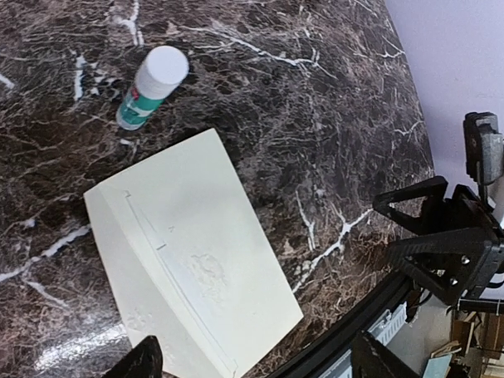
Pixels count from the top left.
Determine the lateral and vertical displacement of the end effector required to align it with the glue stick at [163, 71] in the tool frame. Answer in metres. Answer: left 0.05 m; up 0.09 m
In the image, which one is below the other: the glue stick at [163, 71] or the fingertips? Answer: the fingertips
